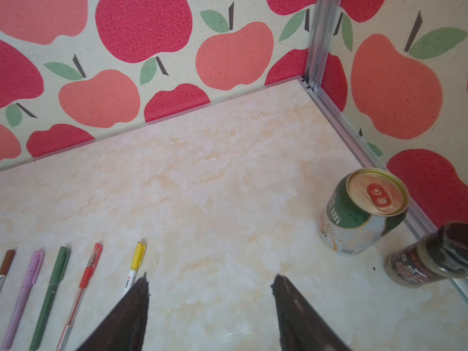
Input: my fingertips and the green pen at (60,266): how far apart? Round it.
Output: 38 cm
Input: how far is the yellow cap away from the gripper tips
Round it.
Output: 28 cm
Input: If I wanted my jaws lined up with the lilac pen at (36,263), how far would I slide sideways? Round it.
Output: 31 cm to the left
Input: teleop check: sideways distance from claw to the red pen at (98,247)? Round it.
Output: 20 cm to the left
Input: How far must I push the gripper forward so the fingertips line up with the red pen at (98,247)? Round it.
Output: 20 cm
